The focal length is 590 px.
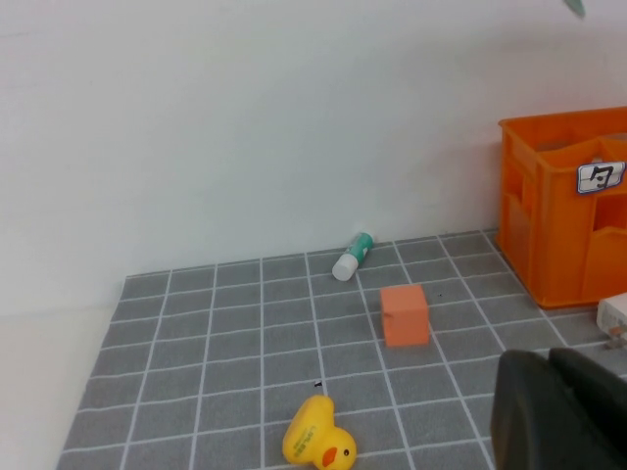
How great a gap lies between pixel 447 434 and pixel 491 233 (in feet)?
1.001

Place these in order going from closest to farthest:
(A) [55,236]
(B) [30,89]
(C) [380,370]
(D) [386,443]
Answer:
(D) [386,443]
(C) [380,370]
(B) [30,89]
(A) [55,236]

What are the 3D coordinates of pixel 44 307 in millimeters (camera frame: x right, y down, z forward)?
(-301, 74, 678)

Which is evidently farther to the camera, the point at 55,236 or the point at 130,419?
the point at 55,236

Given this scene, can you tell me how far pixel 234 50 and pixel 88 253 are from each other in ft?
0.899

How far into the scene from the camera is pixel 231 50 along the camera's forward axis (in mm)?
554

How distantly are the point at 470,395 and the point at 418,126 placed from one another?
0.283 metres

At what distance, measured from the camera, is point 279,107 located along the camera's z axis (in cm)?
58.3

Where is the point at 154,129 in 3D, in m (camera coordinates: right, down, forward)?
(-0.154, -0.112, 0.586)

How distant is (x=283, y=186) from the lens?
2.058 ft

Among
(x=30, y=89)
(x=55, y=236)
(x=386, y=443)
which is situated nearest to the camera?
(x=386, y=443)

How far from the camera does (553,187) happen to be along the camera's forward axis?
1.520ft

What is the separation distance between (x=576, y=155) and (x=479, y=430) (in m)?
0.260

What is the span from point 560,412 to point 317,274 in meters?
0.538

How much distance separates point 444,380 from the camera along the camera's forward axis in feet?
1.502

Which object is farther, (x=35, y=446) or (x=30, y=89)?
(x=30, y=89)

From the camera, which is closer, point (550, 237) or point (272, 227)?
point (550, 237)

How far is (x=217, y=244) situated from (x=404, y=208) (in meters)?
0.210

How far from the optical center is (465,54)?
57.0 centimetres

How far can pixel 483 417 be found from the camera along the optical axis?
42.0cm

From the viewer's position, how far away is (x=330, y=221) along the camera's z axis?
0.653m

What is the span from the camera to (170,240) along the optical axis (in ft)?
2.134

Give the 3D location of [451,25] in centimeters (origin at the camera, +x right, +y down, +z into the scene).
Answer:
(13.2, -20.3, 55.6)
